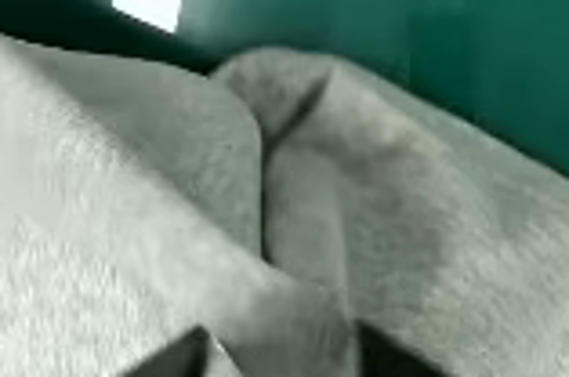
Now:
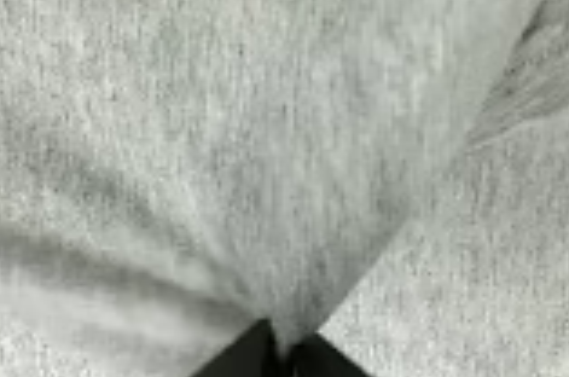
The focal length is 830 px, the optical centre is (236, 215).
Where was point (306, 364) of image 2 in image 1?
on the gripper
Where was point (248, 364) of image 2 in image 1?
on the gripper
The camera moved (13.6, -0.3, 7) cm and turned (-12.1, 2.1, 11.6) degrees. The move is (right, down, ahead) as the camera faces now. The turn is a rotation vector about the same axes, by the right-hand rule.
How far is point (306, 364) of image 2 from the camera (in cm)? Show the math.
Match in image 1: it moves with the camera, so can't triangulate
Estimated depth ≈ 14.6 cm
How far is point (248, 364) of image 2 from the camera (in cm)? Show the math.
Match in image 1: it moves with the camera, so can't triangulate
Estimated depth ≈ 14.4 cm
